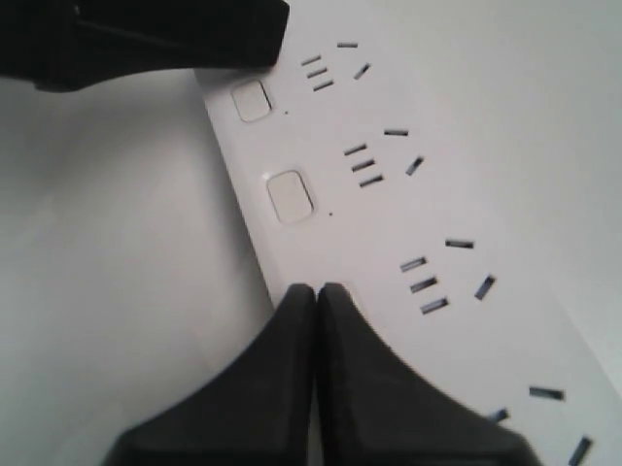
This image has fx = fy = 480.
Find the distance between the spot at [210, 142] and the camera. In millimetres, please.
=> 170 millimetres
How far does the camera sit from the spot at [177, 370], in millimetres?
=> 139 millimetres
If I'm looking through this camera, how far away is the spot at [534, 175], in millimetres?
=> 151 millimetres
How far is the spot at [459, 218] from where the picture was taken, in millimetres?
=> 130 millimetres
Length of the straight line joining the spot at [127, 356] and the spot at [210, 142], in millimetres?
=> 75 millimetres
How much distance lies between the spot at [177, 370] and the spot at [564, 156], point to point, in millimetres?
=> 135 millimetres
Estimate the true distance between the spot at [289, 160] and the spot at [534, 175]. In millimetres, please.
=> 77 millimetres
